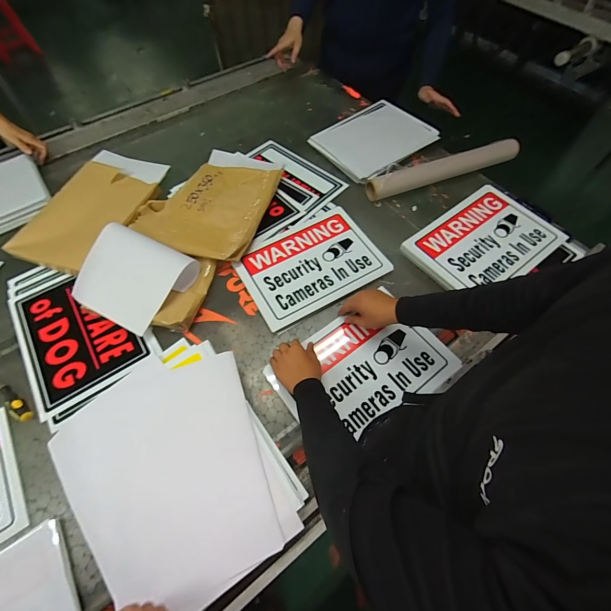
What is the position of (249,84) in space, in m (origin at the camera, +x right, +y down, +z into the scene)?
(-0.234, -0.929, 1.319)

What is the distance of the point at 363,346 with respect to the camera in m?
0.71

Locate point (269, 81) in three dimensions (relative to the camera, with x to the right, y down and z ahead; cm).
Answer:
(-14.7, -92.2, 129.2)

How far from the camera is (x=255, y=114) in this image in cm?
117.8

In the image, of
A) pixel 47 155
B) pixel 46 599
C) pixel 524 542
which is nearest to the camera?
pixel 524 542

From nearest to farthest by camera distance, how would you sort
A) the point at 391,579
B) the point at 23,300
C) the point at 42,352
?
the point at 391,579 < the point at 42,352 < the point at 23,300

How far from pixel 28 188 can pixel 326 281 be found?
3.216ft

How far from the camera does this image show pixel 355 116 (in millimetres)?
1133

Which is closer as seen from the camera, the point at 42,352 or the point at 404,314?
the point at 404,314

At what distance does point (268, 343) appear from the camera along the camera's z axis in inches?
28.96

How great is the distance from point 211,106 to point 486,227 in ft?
3.63

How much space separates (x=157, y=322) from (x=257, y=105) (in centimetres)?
94.1

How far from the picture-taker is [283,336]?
745 mm

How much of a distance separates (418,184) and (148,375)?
911 millimetres

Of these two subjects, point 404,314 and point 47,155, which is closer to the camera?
point 404,314

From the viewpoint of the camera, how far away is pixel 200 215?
885 millimetres

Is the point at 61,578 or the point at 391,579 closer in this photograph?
the point at 391,579

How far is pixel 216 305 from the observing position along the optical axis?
79.8 cm

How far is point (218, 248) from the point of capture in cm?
80.6

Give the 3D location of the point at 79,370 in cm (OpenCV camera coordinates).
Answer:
(-50.8, 14.5, 70.4)

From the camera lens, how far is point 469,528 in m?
0.21

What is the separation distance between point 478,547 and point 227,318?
2.195 ft
